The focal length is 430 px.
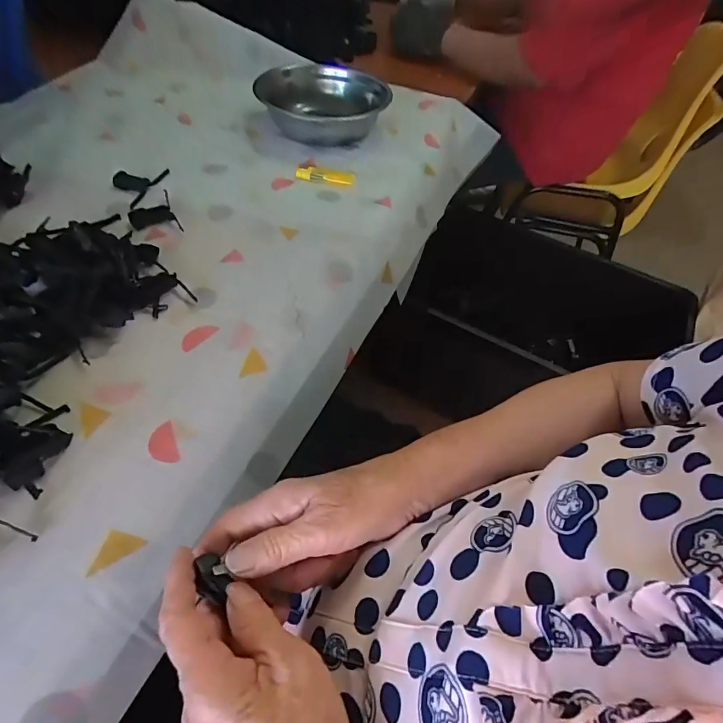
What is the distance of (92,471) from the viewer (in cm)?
31.8

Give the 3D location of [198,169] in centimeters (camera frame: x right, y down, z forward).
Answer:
(-22.4, -26.3, 58.7)

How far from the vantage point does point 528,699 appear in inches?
7.25

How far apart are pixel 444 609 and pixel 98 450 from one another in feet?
0.897

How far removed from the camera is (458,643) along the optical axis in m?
0.197

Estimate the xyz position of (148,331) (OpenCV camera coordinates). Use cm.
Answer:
(-20.2, -2.8, 40.5)

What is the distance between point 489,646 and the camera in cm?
19.3

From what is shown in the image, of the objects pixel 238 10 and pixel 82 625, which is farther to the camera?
pixel 238 10

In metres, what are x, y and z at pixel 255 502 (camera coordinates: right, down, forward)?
(-0.067, 0.090, 0.272)

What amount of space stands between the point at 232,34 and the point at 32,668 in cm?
90.2

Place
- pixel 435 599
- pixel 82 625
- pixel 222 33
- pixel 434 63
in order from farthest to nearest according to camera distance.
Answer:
1. pixel 434 63
2. pixel 222 33
3. pixel 82 625
4. pixel 435 599

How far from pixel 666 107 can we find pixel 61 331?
3.979ft

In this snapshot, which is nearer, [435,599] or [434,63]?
[435,599]

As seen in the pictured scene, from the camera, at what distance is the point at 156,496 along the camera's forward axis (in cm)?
31.2

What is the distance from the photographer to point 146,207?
1.665 ft

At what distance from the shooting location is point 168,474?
12.58 inches

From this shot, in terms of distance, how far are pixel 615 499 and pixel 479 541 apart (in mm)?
75

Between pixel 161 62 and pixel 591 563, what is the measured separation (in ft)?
2.993

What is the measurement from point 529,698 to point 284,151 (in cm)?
66.2

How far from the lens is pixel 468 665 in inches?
7.48

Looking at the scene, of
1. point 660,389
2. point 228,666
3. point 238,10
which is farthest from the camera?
point 238,10

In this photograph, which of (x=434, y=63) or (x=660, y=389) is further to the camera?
(x=434, y=63)

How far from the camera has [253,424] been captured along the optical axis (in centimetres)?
36.5
